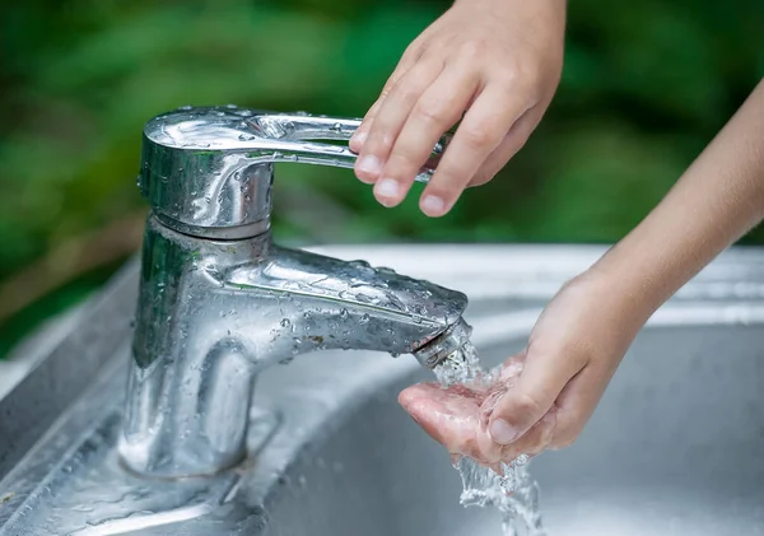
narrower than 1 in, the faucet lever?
No

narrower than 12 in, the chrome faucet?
Yes

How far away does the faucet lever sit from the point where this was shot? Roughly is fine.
Approx. 22 in

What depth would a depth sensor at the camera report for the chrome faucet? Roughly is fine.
Approx. 23 in

